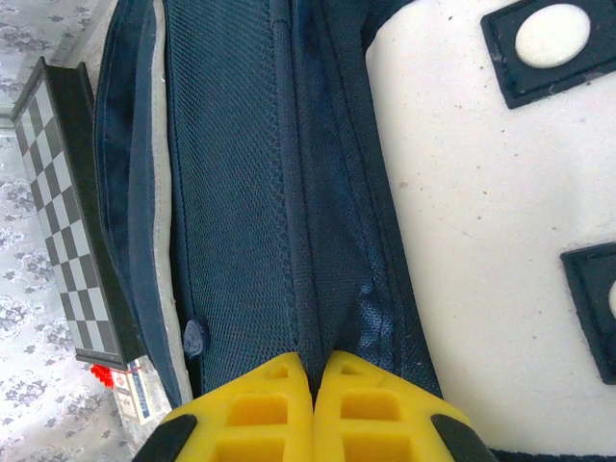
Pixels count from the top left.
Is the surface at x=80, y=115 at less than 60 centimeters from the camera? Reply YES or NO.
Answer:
YES
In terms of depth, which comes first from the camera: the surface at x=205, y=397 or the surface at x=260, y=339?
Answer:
The surface at x=205, y=397
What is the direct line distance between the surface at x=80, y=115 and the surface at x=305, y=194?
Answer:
About 43.5 centimeters
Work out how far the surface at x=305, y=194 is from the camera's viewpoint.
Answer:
About 9.7 centimeters
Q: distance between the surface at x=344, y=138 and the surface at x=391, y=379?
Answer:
About 6.8 centimeters
